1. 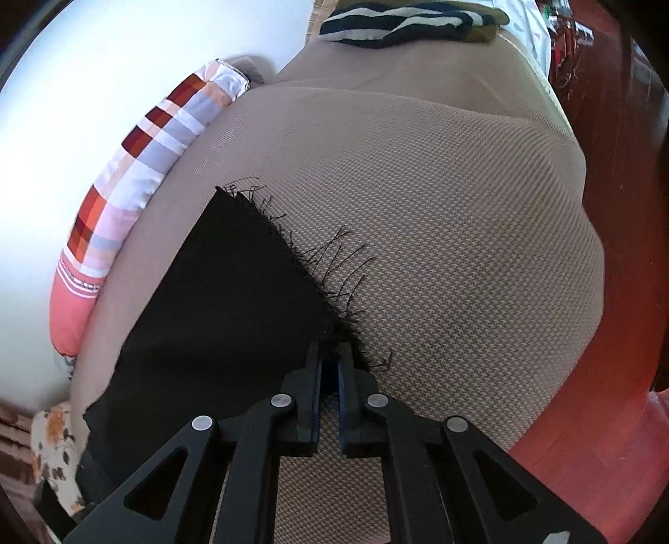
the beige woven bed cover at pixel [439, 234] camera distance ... 12 centimetres.
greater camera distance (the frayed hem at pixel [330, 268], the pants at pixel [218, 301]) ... The pants.
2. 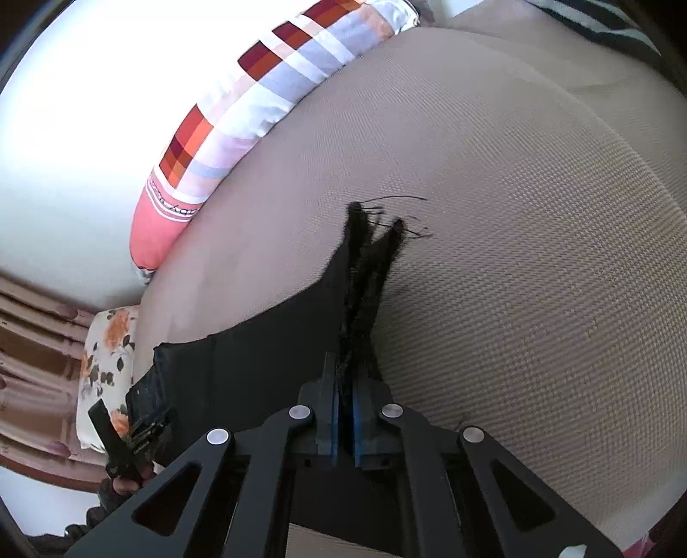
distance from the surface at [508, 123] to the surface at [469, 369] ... 17 centimetres.
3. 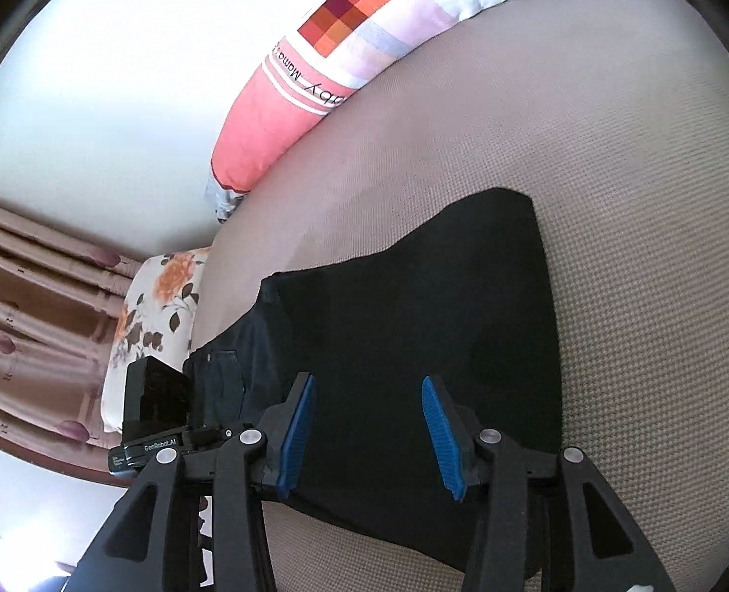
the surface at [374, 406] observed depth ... 19 centimetres.
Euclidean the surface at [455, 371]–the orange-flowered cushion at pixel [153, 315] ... 85 centimetres.
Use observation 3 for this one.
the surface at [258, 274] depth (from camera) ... 42 centimetres.
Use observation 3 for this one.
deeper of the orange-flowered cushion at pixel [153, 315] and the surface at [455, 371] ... The orange-flowered cushion at pixel [153, 315].
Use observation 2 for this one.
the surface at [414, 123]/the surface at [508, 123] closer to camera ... The surface at [508, 123].
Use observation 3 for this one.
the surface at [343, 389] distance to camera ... 21 centimetres.
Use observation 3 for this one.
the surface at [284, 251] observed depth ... 37 centimetres.
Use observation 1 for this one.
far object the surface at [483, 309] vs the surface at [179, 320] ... The surface at [179, 320].
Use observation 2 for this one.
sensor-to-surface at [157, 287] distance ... 62 centimetres.
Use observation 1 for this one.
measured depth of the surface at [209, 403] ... 15 centimetres.
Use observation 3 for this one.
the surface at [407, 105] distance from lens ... 27 centimetres.
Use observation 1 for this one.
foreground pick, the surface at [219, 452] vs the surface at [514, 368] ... The surface at [219, 452].
